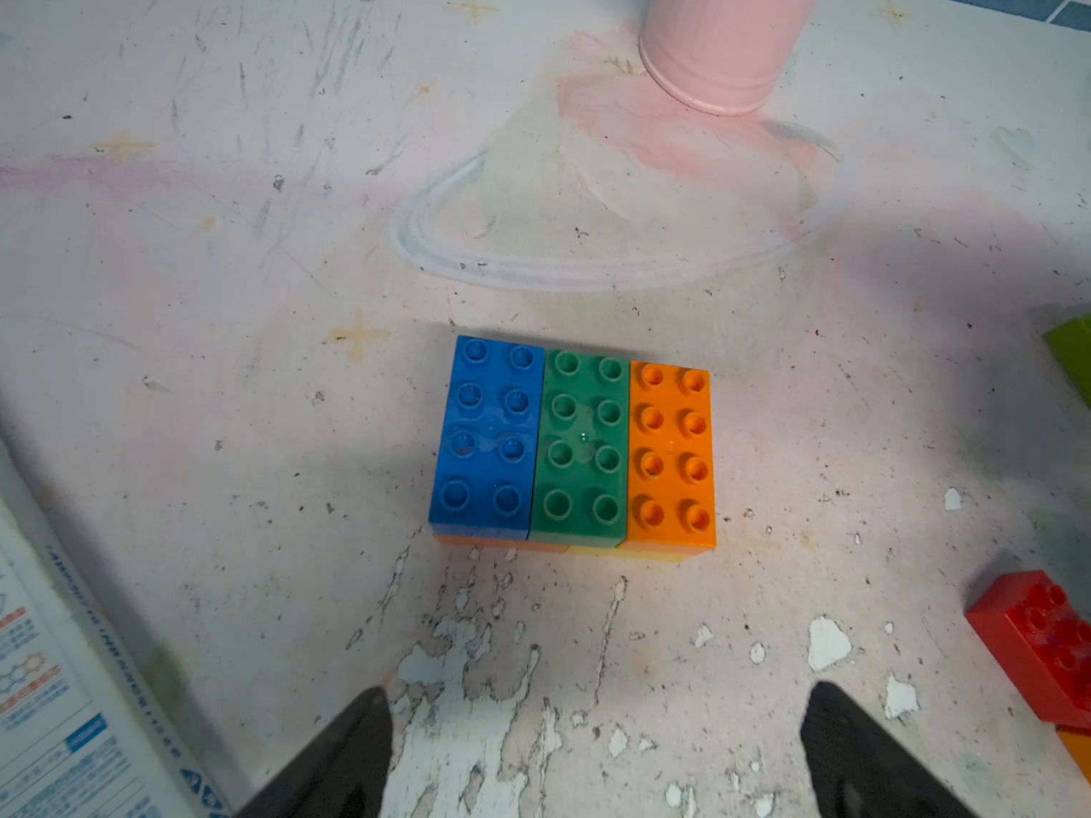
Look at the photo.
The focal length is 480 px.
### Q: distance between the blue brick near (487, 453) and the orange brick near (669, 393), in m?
Close to 0.070 metres.

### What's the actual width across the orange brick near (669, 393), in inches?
I'd estimate 1.2 inches.

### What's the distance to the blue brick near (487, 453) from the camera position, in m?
Approximately 0.163 metres.

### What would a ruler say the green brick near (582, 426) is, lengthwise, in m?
It comes to about 0.065 metres.

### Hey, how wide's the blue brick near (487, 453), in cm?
3.1 centimetres wide.

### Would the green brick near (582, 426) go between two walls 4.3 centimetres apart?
Yep.

